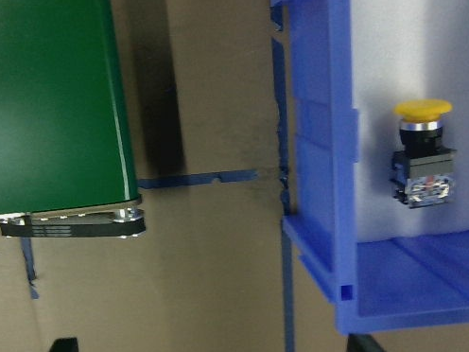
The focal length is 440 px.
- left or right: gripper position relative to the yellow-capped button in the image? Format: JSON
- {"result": "left"}
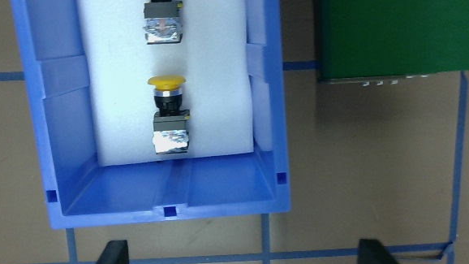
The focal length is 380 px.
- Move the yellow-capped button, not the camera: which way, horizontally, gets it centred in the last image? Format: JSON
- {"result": "right"}
